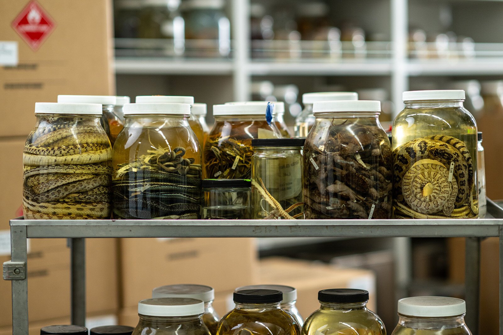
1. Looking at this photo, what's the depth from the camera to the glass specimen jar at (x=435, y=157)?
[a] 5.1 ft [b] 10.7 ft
a
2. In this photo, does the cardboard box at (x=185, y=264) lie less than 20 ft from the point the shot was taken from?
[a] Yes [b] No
a
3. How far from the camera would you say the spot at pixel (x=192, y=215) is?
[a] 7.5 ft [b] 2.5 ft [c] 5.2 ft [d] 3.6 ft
c
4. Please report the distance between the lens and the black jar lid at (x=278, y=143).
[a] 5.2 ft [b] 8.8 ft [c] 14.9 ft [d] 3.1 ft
a
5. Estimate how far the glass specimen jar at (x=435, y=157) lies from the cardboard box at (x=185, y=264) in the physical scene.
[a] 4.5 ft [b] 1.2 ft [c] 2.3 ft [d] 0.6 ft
a
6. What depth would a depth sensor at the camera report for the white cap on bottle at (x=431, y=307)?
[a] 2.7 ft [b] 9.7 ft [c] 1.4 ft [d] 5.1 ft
d
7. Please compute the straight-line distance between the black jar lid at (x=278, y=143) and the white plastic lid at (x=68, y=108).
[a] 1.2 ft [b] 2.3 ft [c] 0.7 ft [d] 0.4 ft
a
